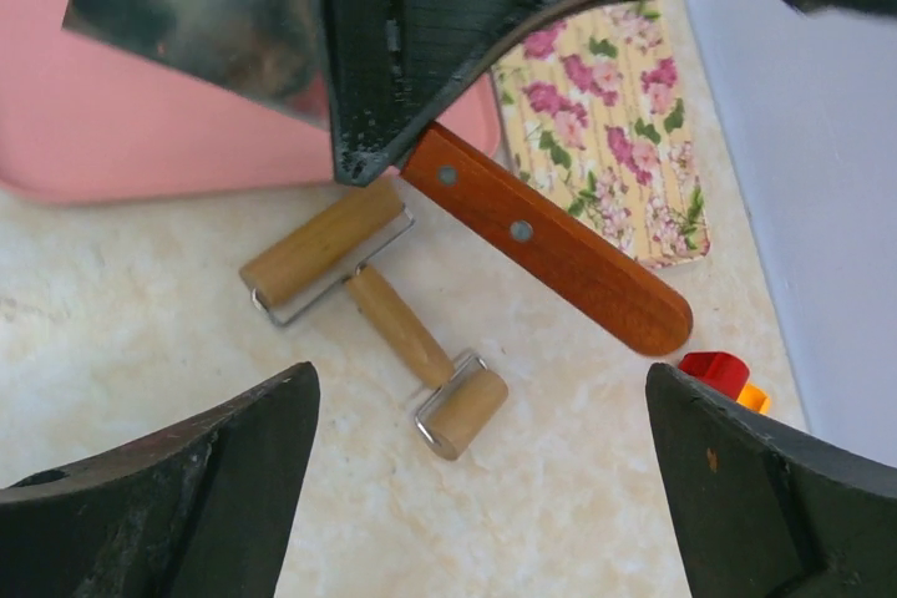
Q1. Suppose the red-brown wooden handle is pushed on its left side, camera view. Does it slide toward the double-ended wooden roller?
(A) no
(B) yes
A1. (A)

Q2. For a time-of-flight sensor at the lens, would the double-ended wooden roller or the red-brown wooden handle return its echo later? Choose the red-brown wooden handle or the double-ended wooden roller.
(A) the double-ended wooden roller
(B) the red-brown wooden handle
A2. (A)

Q3. After a 90-degree clockwise rotation of the image, is the red-brown wooden handle positioned below or above the double-ended wooden roller?
(A) above
(B) below
A3. (B)

Q4. Using a heat-style depth colormap where near is light and far is dark, would the red-brown wooden handle or the double-ended wooden roller be the darker patch? Choose the double-ended wooden roller or the red-brown wooden handle.
(A) the red-brown wooden handle
(B) the double-ended wooden roller
A4. (B)

